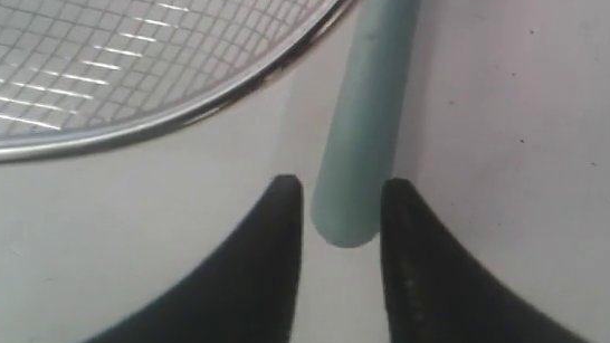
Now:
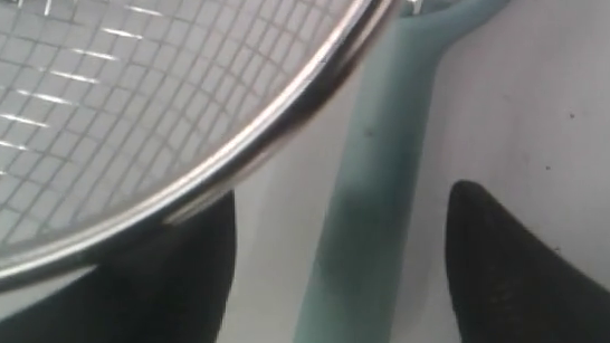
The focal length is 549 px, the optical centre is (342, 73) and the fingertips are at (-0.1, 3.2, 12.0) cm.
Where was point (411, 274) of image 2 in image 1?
[404, 158]
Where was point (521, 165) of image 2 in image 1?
[490, 72]
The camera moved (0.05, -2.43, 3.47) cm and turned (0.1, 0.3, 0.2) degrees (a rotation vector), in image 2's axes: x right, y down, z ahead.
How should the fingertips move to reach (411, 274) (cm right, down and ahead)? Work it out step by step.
In image 1: (404, 158)
Lens distortion: small
Without the rotation = (404, 158) rotated by (-0.1, -0.3, -0.2) degrees = (401, 159)
Parallax in y = 159 - 274 = -115 px
Pixels from centre = 159 - 73 = 86 px
Depth = (focal length × move down - pixels from centre × move ahead) / parallax = (549 × (-2.43) - 86 × 3.47) / (-115) = (-1334.07 - 298.42) / (-115) = -1632.49 / (-115) = 14.2 cm
Right of the camera = (x - centre x) × depth / focal length = (411 - 342) × 14.2 / 549 = 1.8 cm
Down from the camera = (y - centre y) × depth / focal length = (274 - 73) × 14.2 / 549 = 5.2 cm
From the fingertips = (right, down, depth) - fingertips = (1.8, 5.2, 14.2) - (-0.1, 3.2, 12.0) = (1.9, 2.0, 2.2) cm
Between the fingers? no
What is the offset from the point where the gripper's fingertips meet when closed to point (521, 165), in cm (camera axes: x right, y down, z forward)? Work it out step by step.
In image 1: (490, 72)
Lens distortion: small
Without the rotation = (490, 72) rotated by (-0.1, -0.3, -0.2) degrees = (487, 72)
Parallax in y = 72 - 165 = -93 px
Pixels from centre = 72 - 73 = -1 px
Depth = (focal length × move down - pixels from centre × move ahead) / parallax = (549 × (-2.43) - (-1) × 3.47) / (-93) = (-1334.07 - (-3.47)) / (-93) = -1330.6 / (-93) = 14.3 cm
Right of the camera = (x - centre x) × depth / focal length = (521 - 342) × 14.3 / 549 = 4.7 cm
Down from the camera = (y - centre y) × depth / focal length = (165 - 73) × 14.3 / 549 = 2.4 cm
From the fingertips = (right, down, depth) - fingertips = (4.7, 2.4, 14.3) - (-0.1, 3.2, 12.0) = (4.8, -0.8, 2.3) cm
Between the fingers? no
